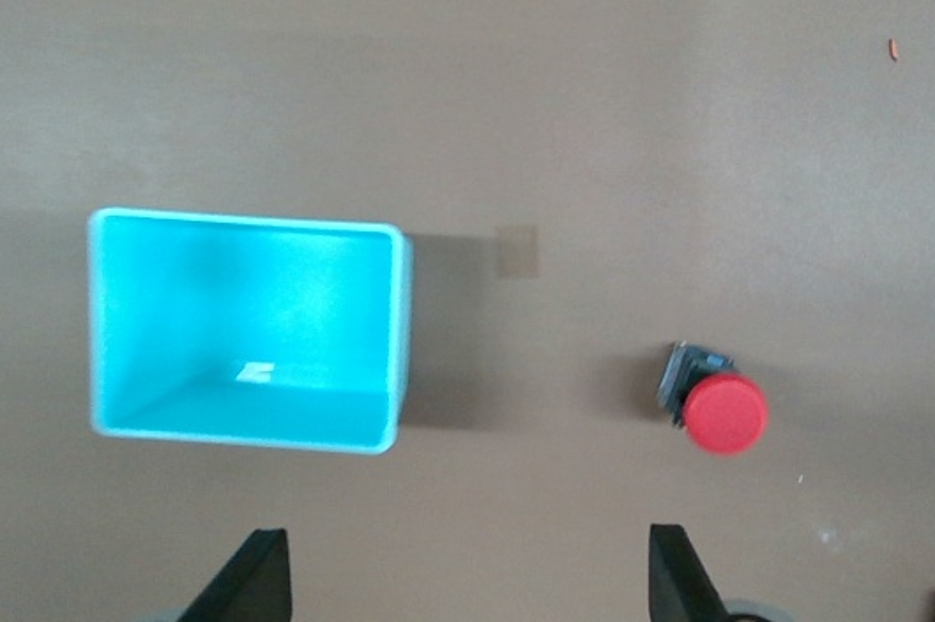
Prompt: In the robot's wrist image, does the tool tip move up or down to aim at the tray at (250, 329)?
(A) up
(B) down
Response: A

Prompt: Depth to the tray at (250, 329), please.
(A) 25 cm
(B) 39 cm
(C) 61 cm
Response: B

Prompt: Is the tool tip left of the tray at (250, 329)?
(A) No
(B) Yes
Response: A

